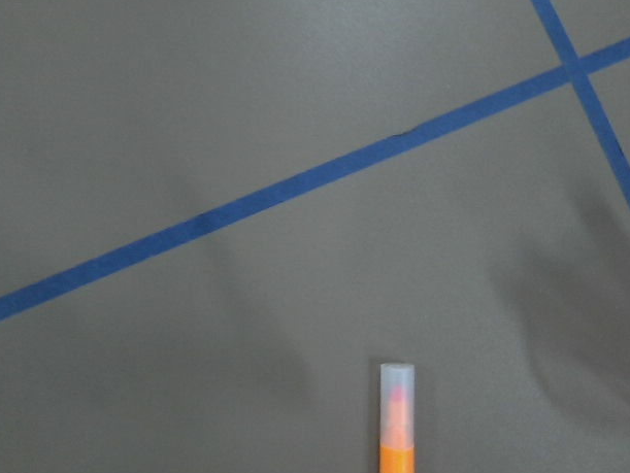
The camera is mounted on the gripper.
(1) If I'm looking through this camera, how far away is point (214, 412)? Use centimeters.
Solution: 22.5
(2) Say the depth of point (352, 106). Use centimeters.
Solution: 23.9
(3) I want to know how far point (100, 27) is from the camera. Use centimeters.
Solution: 23.5
(4) How far back from the lens is point (394, 387)? Use centimeters.
Solution: 22.3
(5) What's the length of the vector from point (394, 387) to point (100, 27)? Use centimeters.
Solution: 22.5
